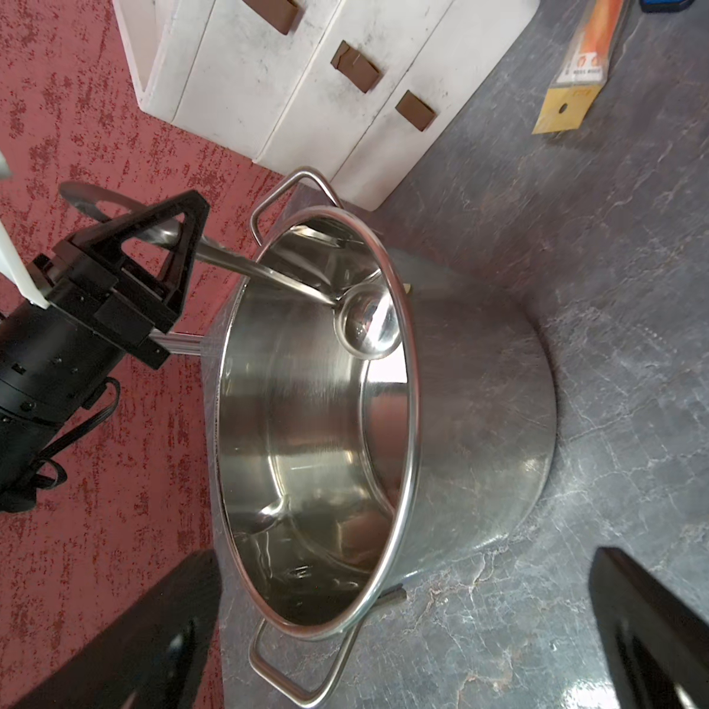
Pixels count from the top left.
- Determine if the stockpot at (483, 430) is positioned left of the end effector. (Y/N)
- N.
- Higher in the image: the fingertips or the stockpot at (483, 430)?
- The stockpot at (483, 430).
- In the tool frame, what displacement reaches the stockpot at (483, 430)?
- Right: 47 mm, down: 54 mm, forward: 123 mm.
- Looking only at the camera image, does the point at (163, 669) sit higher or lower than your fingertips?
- Lower.
